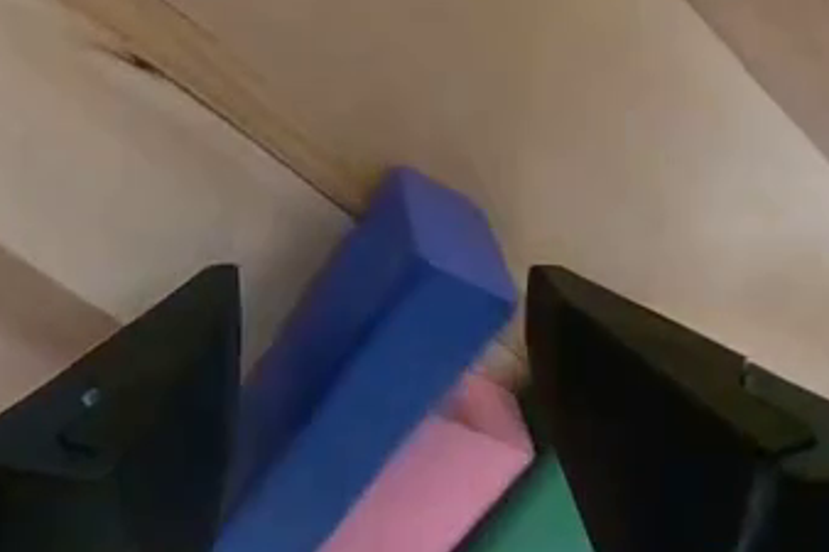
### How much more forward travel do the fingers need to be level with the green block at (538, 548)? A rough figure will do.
0.01m

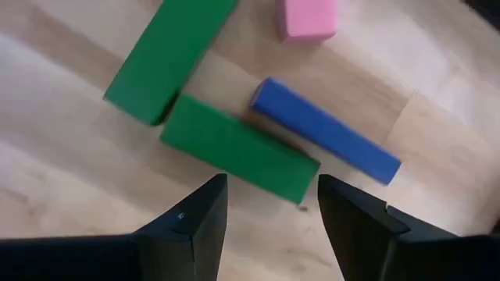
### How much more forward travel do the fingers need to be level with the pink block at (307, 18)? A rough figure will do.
0.04m

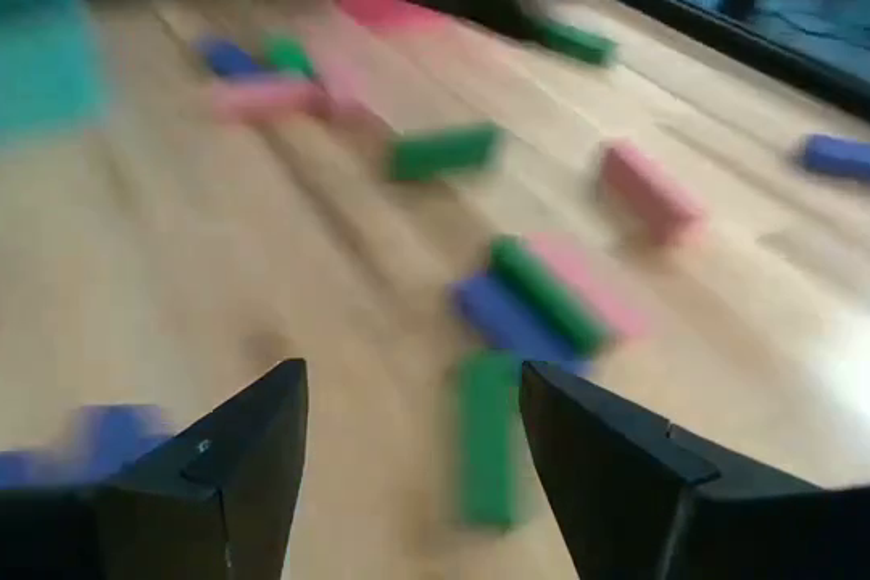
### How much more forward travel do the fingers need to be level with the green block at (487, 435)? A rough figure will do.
0.08m

